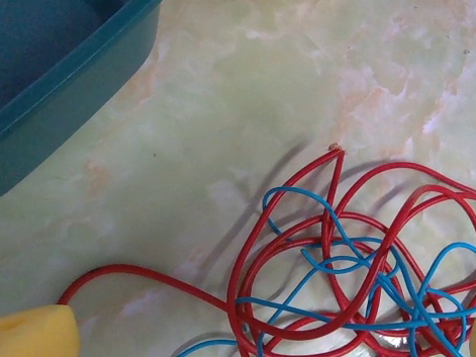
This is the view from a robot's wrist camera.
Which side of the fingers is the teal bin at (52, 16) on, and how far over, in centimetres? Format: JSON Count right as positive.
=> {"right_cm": -10.2}
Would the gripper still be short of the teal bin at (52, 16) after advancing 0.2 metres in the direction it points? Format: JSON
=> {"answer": false}
